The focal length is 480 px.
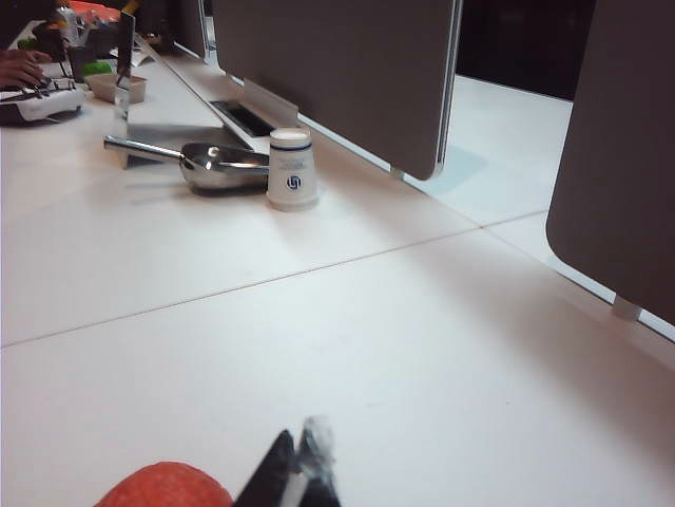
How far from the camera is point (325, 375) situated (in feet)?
1.236

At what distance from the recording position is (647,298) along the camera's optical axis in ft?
1.366

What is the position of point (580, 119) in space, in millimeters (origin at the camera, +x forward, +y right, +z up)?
(433, 213, 118)

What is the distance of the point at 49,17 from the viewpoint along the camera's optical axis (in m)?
1.969

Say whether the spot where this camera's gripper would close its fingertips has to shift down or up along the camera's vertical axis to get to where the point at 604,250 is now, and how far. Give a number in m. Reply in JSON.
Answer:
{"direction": "up", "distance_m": 0.038}

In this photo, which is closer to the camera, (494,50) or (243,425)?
(243,425)

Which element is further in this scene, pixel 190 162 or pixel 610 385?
pixel 190 162

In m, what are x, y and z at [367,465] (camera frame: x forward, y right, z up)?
(0.308, 0.015, -0.136)

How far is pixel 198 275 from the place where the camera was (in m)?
0.505

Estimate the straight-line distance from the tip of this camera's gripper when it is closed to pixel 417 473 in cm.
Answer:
23.7

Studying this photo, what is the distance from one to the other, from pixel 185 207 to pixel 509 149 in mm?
595

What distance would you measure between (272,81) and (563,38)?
0.945m

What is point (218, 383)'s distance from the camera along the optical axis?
36.8 centimetres

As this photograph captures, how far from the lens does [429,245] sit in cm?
56.7

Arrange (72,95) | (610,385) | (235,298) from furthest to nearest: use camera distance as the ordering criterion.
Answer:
(72,95) > (235,298) > (610,385)

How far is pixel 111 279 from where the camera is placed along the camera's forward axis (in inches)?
19.51

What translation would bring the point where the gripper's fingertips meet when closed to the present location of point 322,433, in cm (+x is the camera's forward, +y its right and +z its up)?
(23.3, -0.6, -8.7)

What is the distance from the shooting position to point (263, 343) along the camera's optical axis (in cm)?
40.9

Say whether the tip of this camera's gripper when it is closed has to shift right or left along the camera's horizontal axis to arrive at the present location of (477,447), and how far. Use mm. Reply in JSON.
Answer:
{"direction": "right", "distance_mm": 98}

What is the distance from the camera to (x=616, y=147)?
0.408 metres

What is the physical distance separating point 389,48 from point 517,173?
29.1 centimetres

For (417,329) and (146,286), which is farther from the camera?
(146,286)

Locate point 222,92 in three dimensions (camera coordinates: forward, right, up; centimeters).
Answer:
(129.9, -32.8, 43.0)

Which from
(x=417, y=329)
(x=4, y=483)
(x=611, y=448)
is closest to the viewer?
(x=4, y=483)

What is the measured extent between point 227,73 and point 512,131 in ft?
2.785

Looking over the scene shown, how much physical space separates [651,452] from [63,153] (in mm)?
929

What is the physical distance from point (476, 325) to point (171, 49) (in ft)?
6.580
